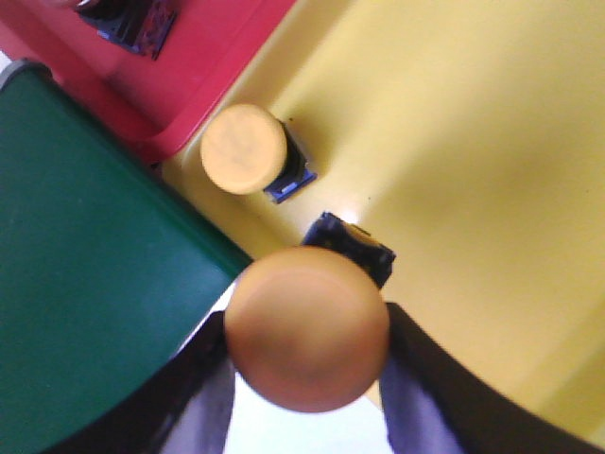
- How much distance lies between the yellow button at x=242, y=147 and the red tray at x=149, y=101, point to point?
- Taking depth into account, the yellow button at x=242, y=147 and the red tray at x=149, y=101 are 119 millimeters apart.
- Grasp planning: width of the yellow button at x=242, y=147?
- A gripper closing on the yellow button at x=242, y=147 needs an opening of about 38 millimeters.
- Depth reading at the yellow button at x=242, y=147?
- The estimated depth of the yellow button at x=242, y=147 from the camera is 198 millimeters.
